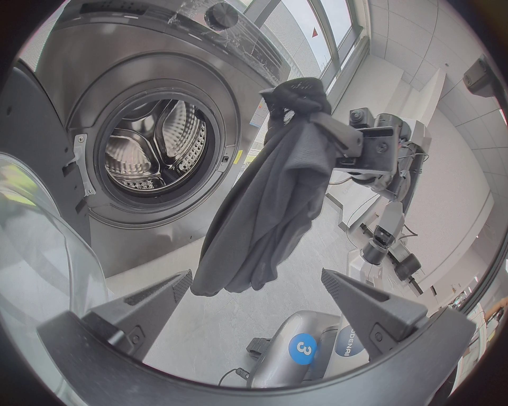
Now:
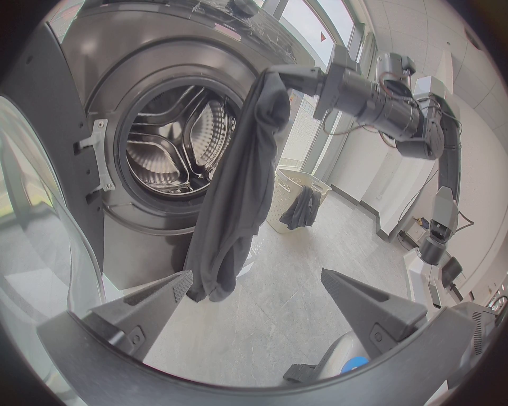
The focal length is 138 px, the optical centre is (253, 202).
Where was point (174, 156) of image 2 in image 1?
[145, 148]
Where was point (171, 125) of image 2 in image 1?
[144, 119]
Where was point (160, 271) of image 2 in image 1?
[134, 259]
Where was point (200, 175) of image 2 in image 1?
[170, 166]
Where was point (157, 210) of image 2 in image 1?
[132, 208]
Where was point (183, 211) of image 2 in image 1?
[155, 207]
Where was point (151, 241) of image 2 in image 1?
[127, 234]
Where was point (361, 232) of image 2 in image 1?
[323, 223]
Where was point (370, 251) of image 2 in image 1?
[329, 241]
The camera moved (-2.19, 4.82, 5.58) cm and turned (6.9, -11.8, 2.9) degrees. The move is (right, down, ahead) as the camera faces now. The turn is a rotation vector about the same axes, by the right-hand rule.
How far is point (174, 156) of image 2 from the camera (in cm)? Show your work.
In image 1: (145, 148)
Lens distortion: too large to triangulate
Depth ≈ 49.2 cm
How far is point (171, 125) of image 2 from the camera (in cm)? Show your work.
In image 1: (144, 119)
Lens distortion: too large to triangulate
Depth ≈ 40.9 cm
